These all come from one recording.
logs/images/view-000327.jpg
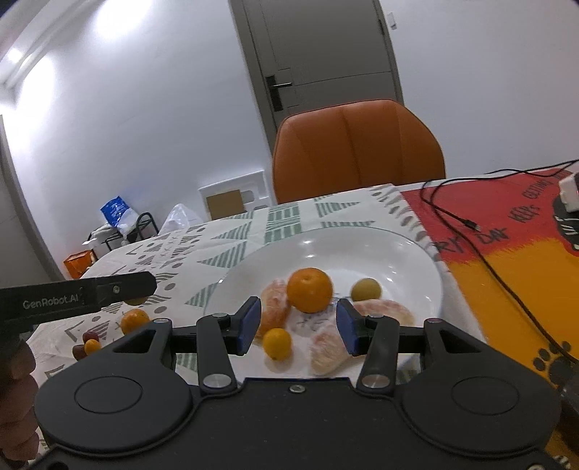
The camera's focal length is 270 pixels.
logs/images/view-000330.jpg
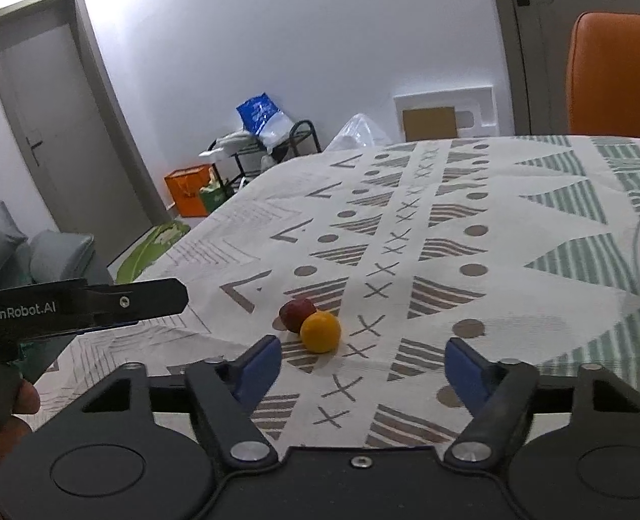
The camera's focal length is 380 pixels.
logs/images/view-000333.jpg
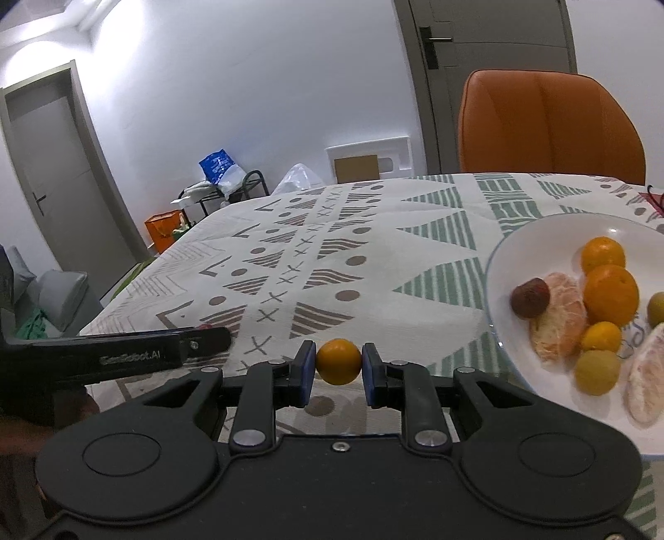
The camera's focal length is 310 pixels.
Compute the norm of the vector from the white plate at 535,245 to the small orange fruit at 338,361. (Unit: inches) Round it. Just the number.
7
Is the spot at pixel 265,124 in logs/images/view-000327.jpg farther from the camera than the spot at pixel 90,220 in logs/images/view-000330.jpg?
no
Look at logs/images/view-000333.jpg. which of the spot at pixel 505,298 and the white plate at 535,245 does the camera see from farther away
white plate at 535,245
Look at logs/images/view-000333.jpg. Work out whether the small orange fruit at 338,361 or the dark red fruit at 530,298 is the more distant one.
dark red fruit
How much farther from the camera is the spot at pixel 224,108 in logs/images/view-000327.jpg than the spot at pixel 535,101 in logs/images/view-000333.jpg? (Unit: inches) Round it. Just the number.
38
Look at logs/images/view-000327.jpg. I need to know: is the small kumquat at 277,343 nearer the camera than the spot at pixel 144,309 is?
yes
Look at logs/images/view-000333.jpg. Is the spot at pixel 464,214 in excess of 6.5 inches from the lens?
yes
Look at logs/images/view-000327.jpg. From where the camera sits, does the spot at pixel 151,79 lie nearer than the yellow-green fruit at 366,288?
no
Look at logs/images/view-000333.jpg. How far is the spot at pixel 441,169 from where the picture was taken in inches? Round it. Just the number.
59
